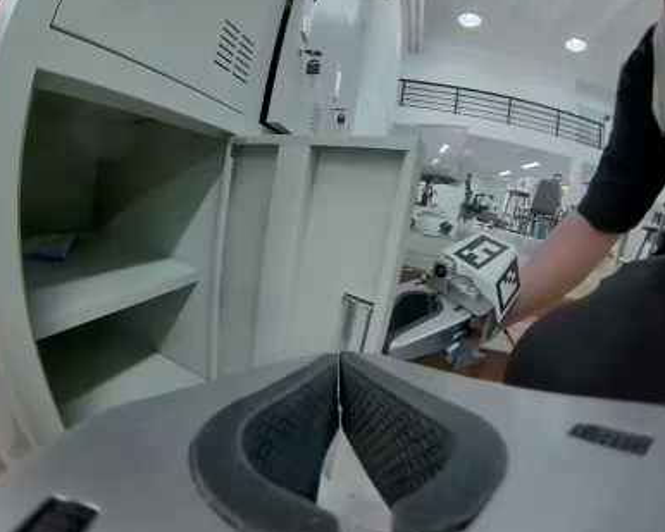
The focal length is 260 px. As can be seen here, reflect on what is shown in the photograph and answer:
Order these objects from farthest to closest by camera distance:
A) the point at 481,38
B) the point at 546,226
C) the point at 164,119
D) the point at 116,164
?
the point at 481,38
the point at 546,226
the point at 116,164
the point at 164,119

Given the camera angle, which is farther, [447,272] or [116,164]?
[116,164]

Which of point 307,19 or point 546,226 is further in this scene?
point 546,226

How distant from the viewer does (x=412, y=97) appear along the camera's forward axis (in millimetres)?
5862

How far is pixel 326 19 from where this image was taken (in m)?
0.40

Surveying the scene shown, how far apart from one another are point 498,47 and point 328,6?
7.68m

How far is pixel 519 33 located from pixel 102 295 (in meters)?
8.05

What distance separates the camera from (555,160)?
199.41 inches

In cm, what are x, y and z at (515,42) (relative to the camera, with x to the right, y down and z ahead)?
(455.6, -539.7, 414.7)

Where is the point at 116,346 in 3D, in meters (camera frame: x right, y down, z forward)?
(-0.439, 0.176, 0.441)

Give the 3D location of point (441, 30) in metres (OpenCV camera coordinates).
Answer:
(2.769, -5.883, 4.663)

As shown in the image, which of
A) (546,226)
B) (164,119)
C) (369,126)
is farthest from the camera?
(546,226)

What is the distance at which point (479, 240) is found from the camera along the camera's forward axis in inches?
11.86

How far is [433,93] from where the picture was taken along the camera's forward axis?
5672 mm

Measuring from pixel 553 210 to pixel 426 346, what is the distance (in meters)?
4.01

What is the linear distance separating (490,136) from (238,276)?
7.46m

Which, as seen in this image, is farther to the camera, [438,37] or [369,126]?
[438,37]

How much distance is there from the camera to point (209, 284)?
1.320 feet

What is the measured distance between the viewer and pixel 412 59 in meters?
5.46

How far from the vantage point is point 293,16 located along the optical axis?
30.3 centimetres

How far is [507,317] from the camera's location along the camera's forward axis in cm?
30.3

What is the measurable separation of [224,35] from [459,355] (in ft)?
1.59

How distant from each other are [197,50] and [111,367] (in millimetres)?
530
